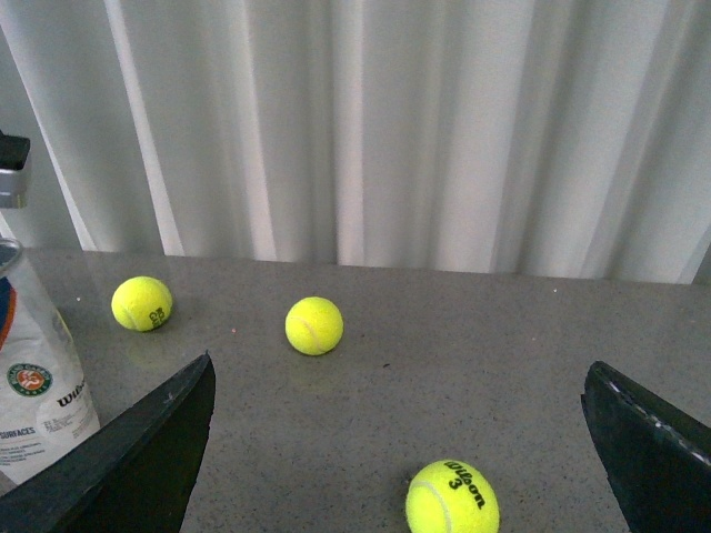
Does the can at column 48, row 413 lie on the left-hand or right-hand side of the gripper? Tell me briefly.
Left, judging by the image.
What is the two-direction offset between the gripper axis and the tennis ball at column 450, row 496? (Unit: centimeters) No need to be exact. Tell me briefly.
You'd move 6 centimetres right and 22 centimetres down.
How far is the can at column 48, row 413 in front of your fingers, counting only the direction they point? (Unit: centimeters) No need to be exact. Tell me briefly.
The can at column 48, row 413: 14 centimetres.
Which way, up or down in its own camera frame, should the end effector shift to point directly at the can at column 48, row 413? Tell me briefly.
Camera frame says down.
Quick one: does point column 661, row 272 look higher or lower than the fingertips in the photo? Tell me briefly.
In the photo, point column 661, row 272 appears higher than the fingertips.
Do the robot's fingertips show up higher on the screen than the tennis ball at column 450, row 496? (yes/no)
Yes.
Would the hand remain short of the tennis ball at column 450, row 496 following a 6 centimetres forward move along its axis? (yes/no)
Yes.
